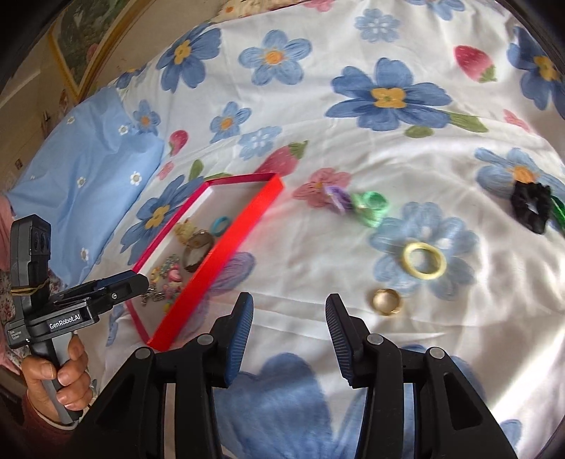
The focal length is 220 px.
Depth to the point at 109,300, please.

110 mm

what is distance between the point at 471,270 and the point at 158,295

378 mm

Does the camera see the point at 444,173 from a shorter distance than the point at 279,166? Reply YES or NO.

YES

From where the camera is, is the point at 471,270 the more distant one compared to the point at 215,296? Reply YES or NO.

NO

